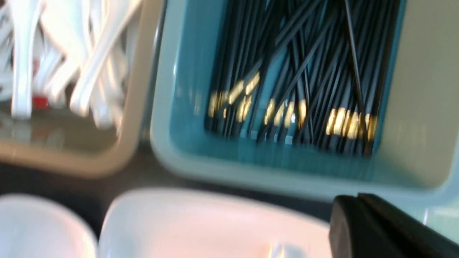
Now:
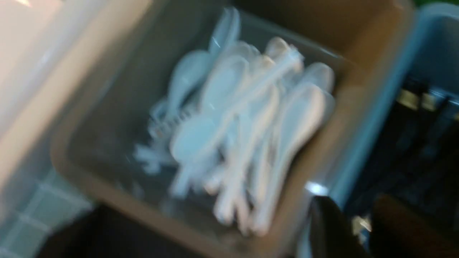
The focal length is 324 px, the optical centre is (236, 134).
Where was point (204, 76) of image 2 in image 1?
out of view
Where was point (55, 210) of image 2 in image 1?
out of view
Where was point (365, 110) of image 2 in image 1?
out of view
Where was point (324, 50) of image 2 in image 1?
out of view
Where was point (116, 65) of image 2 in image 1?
out of view
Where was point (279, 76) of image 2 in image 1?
out of view
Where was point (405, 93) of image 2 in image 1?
out of view
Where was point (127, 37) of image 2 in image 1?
out of view
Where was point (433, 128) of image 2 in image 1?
out of view
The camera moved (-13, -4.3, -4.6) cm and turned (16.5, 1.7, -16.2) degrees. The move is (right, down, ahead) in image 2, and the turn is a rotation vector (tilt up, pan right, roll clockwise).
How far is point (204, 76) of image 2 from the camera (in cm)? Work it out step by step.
In image 1: out of view, so can't triangulate
Depth by eye ≈ 31.9 cm
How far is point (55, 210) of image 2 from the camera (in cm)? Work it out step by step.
In image 1: out of view, so can't triangulate
Depth by eye ≈ 34.8 cm
